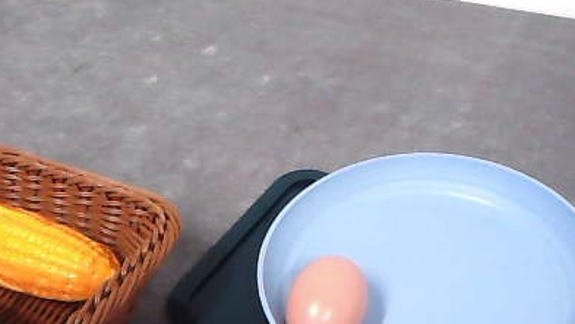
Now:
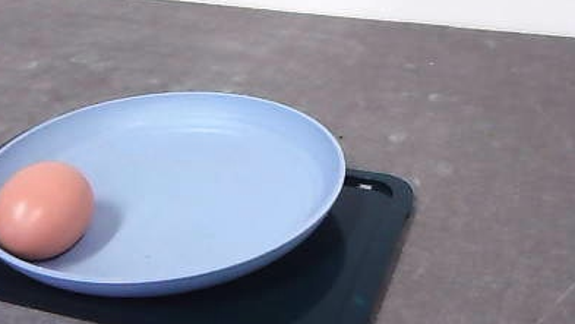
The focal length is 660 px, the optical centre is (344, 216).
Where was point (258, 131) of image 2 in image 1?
[505, 202]
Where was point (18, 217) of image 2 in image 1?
[311, 318]
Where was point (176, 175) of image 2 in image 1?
[427, 249]
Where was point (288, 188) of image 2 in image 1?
[543, 282]
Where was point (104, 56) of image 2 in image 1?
[329, 69]
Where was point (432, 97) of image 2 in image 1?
out of view
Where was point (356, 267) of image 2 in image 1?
out of view
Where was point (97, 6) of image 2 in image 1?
out of view
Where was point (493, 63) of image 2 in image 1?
out of view
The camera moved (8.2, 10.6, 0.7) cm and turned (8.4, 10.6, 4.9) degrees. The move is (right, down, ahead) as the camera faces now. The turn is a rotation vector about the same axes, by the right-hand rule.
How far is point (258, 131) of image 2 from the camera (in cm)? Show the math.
In image 1: (505, 202)
Lens distortion: small
Without the rotation = (505, 202) rotated by (-8.4, -10.6, -4.9) degrees = (383, 290)
Shift in y = 290 - 131 = 159 px
Pixels from centre = 290 - 216 = 74 px
Depth = (focal length * move down - pixels from centre * move ahead) / shift = (660 * 10.6 - 74 * 0.7) / 159 = (6996 - 51.8) / 159 = 6944.2 / 159 = 43.7 cm
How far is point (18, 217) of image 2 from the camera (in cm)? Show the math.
In image 1: (311, 318)
Lens distortion: small
Without the rotation = (311, 318) rotated by (-8.4, -10.6, -4.9) degrees = (196, 432)
Shift in y = 432 - 217 = 215 px
Pixels from centre = 432 - 216 = 216 px
Depth = (focal length * move down - pixels from centre * move ahead) / shift = (660 * 10.6 - 216 * 0.7) / 215 = (6996 - 151.2) / 215 = 6844.8 / 215 = 31.8 cm
